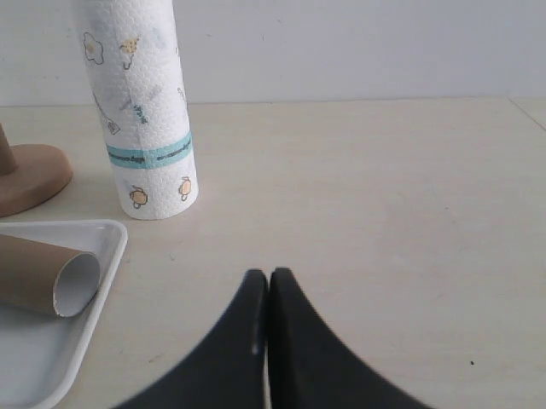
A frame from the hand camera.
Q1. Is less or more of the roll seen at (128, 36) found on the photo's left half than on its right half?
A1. more

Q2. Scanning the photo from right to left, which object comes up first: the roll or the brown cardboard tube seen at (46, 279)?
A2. the roll

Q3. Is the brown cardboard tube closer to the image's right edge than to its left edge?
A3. no

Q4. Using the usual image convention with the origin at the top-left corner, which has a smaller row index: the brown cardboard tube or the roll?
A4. the roll

